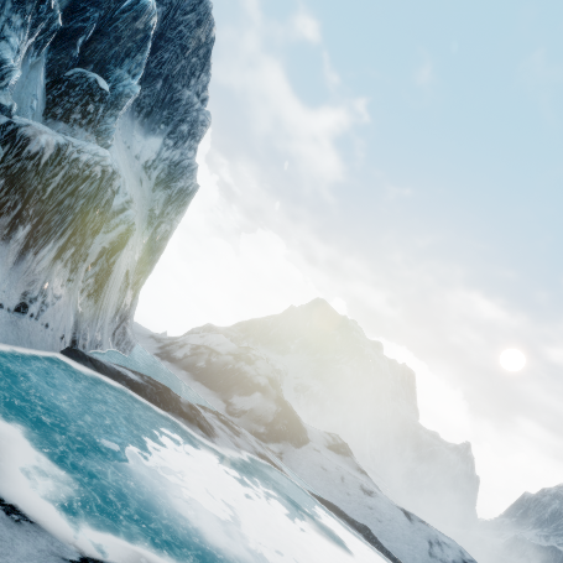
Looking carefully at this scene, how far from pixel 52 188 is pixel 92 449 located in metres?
7.31

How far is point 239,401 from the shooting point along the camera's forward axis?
33243 mm

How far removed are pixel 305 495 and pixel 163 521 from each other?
55.3 feet

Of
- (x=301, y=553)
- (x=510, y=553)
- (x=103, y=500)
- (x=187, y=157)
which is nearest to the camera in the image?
(x=103, y=500)

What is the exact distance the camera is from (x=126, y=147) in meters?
22.4

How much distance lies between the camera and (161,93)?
85.8 feet

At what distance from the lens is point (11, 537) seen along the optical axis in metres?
3.91

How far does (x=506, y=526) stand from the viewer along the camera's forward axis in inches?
2749

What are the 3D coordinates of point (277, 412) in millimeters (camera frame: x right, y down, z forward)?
(-330, 11218, 32872)

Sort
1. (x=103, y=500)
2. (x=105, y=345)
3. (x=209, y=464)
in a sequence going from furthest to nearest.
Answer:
(x=105, y=345) > (x=209, y=464) > (x=103, y=500)

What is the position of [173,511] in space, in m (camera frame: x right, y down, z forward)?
(-2.37, 5.09, 8.38)

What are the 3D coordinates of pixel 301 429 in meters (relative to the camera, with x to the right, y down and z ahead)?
(1.67, 12.78, 33.04)

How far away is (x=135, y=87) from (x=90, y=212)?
5.45 metres

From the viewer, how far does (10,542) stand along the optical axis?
384cm

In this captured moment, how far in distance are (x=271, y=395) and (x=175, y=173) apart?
20.3 meters

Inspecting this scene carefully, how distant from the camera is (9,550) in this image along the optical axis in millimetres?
3747

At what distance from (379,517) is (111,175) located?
1075 inches

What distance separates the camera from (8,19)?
1015 centimetres

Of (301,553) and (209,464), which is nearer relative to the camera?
(301,553)

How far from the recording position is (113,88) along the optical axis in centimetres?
1439

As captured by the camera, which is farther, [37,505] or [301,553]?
[301,553]

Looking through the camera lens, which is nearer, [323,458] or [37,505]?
[37,505]

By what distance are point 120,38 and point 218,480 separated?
15.6m
